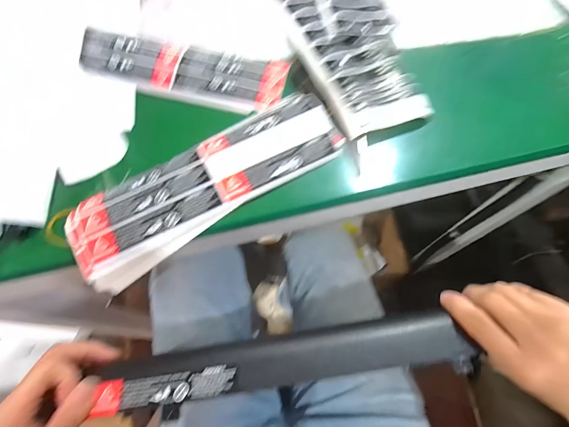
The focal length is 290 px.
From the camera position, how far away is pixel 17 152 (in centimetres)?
36.0

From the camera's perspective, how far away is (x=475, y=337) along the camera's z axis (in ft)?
0.78

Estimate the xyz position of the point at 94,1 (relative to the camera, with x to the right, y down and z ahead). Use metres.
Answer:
(-0.344, -0.382, 0.530)

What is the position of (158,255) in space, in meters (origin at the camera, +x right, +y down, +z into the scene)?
(-0.110, 0.036, 0.257)

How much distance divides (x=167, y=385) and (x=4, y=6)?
0.53m

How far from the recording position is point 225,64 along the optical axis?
334 mm

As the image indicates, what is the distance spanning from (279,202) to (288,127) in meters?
0.07

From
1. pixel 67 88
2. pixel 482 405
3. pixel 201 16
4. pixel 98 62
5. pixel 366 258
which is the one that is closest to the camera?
pixel 98 62

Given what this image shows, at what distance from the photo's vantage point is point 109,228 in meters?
0.25

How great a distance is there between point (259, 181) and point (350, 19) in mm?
232

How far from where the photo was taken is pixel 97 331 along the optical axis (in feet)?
2.19

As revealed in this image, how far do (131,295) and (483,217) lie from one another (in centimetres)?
82.9

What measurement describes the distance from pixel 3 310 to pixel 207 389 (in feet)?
0.79

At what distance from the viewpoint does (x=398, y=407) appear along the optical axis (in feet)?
1.20

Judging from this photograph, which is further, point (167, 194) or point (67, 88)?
point (67, 88)

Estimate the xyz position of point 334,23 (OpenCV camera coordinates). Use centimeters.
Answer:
(5.7, -21.7, 33.6)

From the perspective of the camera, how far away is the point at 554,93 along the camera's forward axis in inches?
12.93

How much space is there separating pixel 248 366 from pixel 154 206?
0.16m

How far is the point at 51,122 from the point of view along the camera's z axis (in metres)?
0.46

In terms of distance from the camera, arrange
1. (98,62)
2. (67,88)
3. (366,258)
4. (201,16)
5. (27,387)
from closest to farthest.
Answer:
(27,387) < (98,62) < (201,16) < (67,88) < (366,258)

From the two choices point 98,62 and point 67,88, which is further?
point 67,88

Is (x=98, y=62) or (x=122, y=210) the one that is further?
(x=98, y=62)

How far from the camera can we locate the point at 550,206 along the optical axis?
34.99 inches
